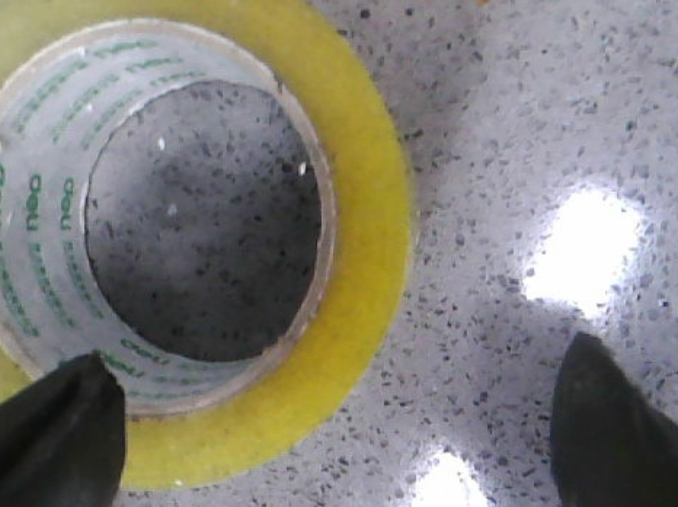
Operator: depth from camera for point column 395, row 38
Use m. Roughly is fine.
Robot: ~0.19 metres.
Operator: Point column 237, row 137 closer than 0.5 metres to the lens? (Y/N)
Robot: Y.
